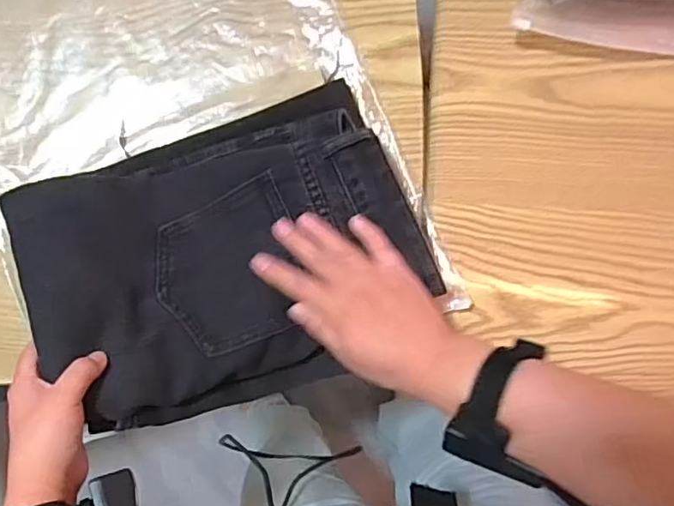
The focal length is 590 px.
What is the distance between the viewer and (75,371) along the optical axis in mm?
406

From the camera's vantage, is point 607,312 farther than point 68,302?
Yes

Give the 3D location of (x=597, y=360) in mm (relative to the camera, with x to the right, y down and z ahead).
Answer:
(216, 92, 551)

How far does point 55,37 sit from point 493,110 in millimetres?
418

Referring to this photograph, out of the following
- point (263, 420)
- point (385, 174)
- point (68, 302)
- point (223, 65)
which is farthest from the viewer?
point (263, 420)

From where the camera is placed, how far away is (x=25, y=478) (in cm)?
36.8

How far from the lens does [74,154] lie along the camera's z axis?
0.541 m

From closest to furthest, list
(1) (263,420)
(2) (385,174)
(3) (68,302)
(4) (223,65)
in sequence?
(3) (68,302), (2) (385,174), (4) (223,65), (1) (263,420)

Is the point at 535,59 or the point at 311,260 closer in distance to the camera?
the point at 311,260

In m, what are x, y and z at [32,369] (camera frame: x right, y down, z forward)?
(-0.232, 0.088, 0.418)

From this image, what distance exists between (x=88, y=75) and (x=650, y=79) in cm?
50.6

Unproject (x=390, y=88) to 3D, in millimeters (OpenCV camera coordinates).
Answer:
(45, -150, 561)

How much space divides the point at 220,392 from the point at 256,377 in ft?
0.109

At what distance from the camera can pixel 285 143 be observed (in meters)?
0.515

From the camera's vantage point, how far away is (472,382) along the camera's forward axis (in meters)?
0.402

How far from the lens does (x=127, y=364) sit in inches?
17.43

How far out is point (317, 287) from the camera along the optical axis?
453 mm

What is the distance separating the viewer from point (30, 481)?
36.7 centimetres

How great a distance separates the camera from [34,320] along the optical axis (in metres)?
0.433

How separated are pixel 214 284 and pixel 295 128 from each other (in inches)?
6.04

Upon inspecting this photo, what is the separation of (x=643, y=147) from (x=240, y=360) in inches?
15.40

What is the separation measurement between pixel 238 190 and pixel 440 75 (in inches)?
8.33
